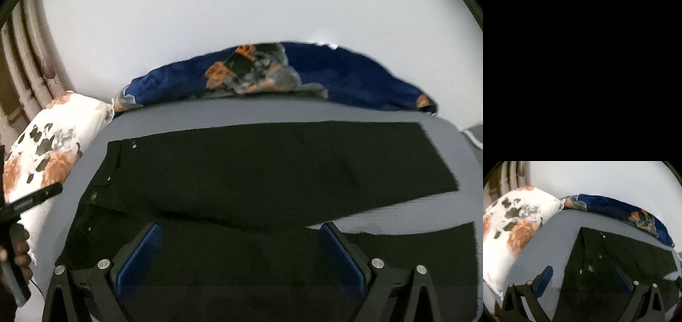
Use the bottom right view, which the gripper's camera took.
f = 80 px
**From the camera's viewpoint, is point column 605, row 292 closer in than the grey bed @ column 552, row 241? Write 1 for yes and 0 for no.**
1

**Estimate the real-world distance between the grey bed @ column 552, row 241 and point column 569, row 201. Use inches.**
I'd say 12 in.

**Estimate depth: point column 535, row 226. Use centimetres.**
The depth is 29 cm.

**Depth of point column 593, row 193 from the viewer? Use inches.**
17 in, roughly.

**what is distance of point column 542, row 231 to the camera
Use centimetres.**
Roughly 31 cm.

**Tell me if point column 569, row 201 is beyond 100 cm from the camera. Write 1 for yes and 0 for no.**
0

